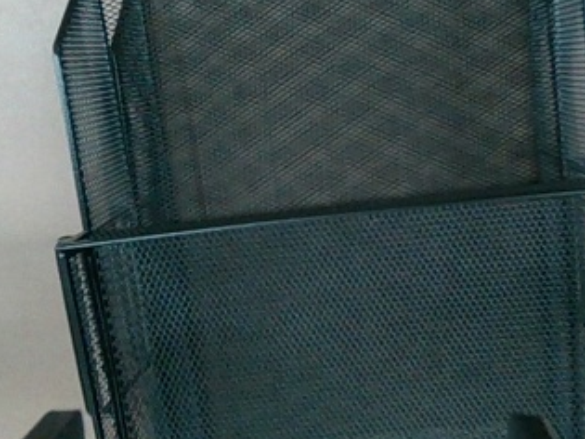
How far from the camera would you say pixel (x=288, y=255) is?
45.9 centimetres
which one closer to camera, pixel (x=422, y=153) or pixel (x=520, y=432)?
pixel (x=520, y=432)
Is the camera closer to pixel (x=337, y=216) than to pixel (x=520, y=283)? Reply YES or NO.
YES
